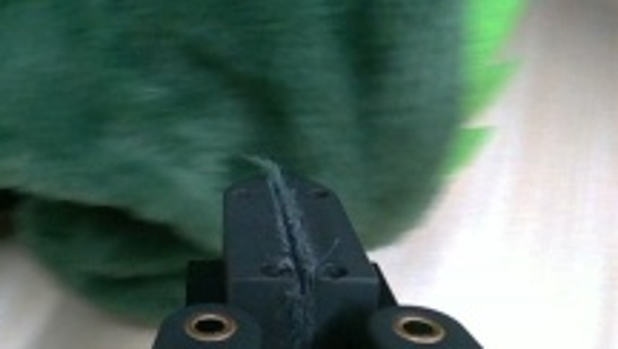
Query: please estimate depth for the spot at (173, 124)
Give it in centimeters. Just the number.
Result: 12.9
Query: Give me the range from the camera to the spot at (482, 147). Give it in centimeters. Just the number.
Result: 22.8
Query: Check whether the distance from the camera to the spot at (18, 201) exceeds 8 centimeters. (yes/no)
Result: Yes
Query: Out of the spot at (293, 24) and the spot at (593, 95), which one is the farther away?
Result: spot at (593, 95)
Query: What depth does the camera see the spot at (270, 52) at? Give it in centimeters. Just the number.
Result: 12.6
